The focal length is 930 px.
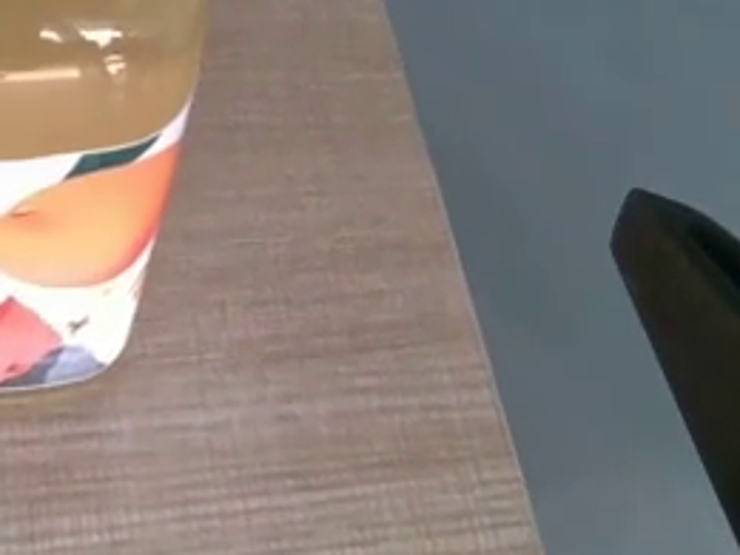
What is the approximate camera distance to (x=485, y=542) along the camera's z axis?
25.7 centimetres

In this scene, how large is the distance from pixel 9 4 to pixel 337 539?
0.565 feet

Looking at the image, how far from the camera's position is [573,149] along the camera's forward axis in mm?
1368

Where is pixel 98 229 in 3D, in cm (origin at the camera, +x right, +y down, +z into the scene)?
(-4.6, -0.8, 15.3)

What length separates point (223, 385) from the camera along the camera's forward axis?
9.99 inches

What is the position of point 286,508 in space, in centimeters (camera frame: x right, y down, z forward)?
(-2.2, 6.0, 24.4)

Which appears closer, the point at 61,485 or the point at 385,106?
the point at 61,485

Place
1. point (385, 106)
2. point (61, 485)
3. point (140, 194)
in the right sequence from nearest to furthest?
point (140, 194)
point (61, 485)
point (385, 106)

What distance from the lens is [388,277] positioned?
0.940 feet

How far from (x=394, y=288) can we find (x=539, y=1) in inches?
50.94

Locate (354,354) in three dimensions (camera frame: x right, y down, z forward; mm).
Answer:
(-5, 22, 271)

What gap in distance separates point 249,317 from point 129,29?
151 millimetres

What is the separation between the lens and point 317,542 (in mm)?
242

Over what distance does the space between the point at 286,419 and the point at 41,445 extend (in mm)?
67

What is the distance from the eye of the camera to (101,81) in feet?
0.40

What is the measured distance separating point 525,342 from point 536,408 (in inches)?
3.33

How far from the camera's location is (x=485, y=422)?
27.4 centimetres

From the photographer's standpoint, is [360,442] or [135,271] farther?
[360,442]

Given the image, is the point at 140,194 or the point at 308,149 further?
the point at 308,149

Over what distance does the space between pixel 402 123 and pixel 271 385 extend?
0.10 m

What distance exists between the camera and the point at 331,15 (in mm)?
327

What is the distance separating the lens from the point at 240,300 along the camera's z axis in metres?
0.27

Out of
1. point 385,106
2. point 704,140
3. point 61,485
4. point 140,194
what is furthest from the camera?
point 704,140
